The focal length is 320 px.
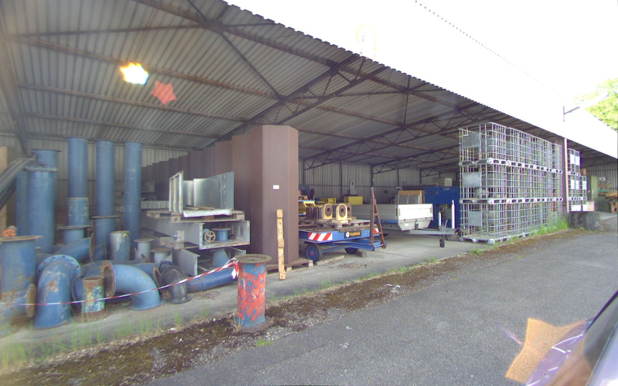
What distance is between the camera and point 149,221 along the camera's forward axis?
7.94 meters

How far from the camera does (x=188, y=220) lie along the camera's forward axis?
5.57m

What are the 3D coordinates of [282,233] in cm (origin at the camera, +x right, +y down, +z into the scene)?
(-41, 77, 579)

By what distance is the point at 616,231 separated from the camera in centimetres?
1217

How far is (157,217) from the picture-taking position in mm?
6305

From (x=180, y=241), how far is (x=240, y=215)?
1.16 meters

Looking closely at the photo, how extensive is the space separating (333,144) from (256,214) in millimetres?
14622

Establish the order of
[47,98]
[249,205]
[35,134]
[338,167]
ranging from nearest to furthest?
[249,205], [47,98], [35,134], [338,167]

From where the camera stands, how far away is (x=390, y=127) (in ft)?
56.7

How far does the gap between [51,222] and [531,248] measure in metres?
10.8

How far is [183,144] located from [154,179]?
7.25 m

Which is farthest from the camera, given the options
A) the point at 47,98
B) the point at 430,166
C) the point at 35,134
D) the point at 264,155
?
the point at 430,166

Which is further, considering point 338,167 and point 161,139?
point 338,167

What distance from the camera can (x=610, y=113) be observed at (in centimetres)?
3667

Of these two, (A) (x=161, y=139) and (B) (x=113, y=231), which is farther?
(A) (x=161, y=139)

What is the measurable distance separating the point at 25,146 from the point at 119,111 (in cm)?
509

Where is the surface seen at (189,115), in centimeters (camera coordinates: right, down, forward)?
(-476, -293, 1320)

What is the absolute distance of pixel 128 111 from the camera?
12.3 meters

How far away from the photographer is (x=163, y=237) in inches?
239

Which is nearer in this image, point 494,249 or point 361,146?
point 494,249

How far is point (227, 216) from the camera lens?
6.17 meters

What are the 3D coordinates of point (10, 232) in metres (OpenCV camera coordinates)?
(-3.77, 0.53, 4.09)

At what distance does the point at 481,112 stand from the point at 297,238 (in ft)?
35.5
